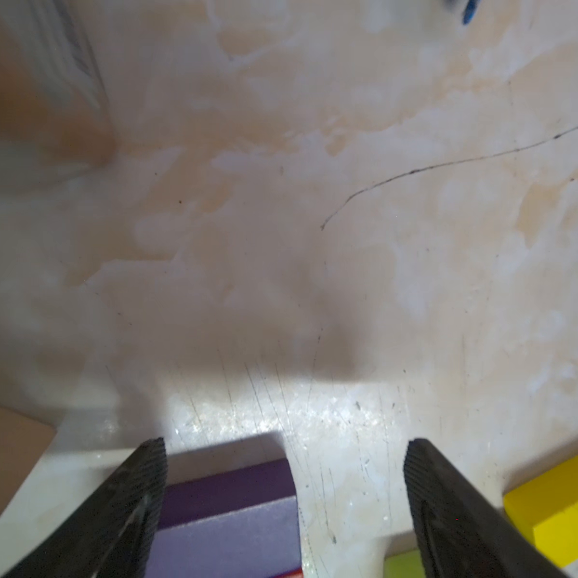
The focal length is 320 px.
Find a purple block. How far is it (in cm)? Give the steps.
Position in the image: (228, 532)
Edges: (158, 527), (297, 516)
Apparent size = sqrt((297 - 158)^2 + (527 - 516)^2) = 139 px
Real size: about 4.2 cm
Distance from the camera = focal length * real size / apparent size = 320 * 4.2 / 139 = 9.7 cm
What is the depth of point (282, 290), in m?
0.101
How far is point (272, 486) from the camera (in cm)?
10.4
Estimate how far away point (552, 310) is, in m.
0.125
